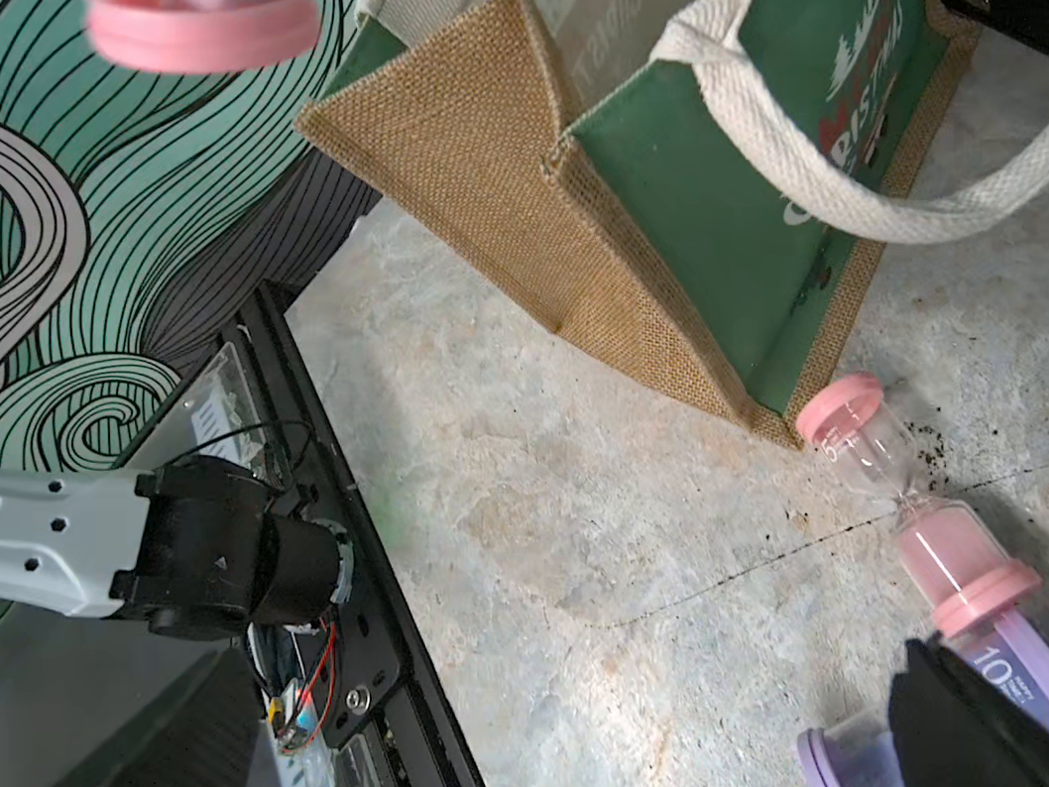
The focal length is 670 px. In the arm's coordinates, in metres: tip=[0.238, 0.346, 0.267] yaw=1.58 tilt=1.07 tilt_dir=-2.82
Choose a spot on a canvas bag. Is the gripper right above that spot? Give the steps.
Canvas bag: at (719, 180)
Spot straight below the gripper: (855, 711)
Offset right in the image ≈ 0.011 m (as if seen from straight overhead; perspective puts the point's pixel left of the landing spot)
Offset up in the image ≈ 0.149 m
Image right, in the arm's axes = (cos(yaw), sin(yaw)) = (cos(1.58), sin(1.58)) = (-0.009, 1.000)
Image up, in the arm's axes = (-sin(yaw), cos(yaw)) = (-1.000, -0.009)
Move = offset right * image right + offset up * image up = 0.011 * (-0.009, 1.000) + 0.149 * (-1.000, -0.009) = (-0.149, 0.010) m
New position = tip + move = (0.238, 0.346) + (-0.149, 0.010) = (0.089, 0.356) m
Length of the move = sqrt((-0.149)^2 + 0.010^2) = 0.149 m
Lined up (within 0.02 m)? 0.149 >= 0.02, so no
